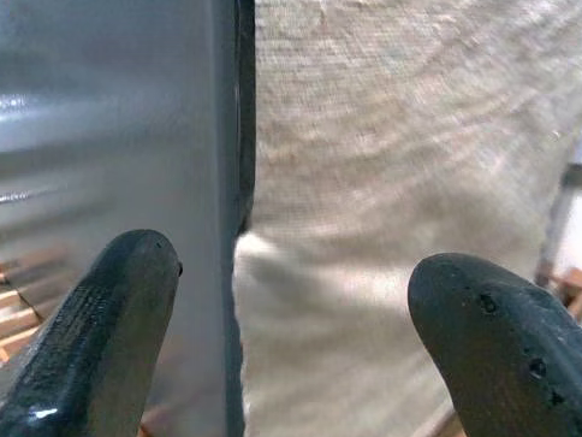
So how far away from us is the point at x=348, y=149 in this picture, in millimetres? 174 millimetres
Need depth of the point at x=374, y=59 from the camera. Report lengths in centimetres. 16.8 centimetres
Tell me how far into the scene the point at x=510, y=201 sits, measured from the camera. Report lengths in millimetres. 291 millimetres
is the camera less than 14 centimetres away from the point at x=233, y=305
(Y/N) N
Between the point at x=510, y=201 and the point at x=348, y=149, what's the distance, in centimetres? 16.1 centimetres
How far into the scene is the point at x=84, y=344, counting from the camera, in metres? 0.060 metres
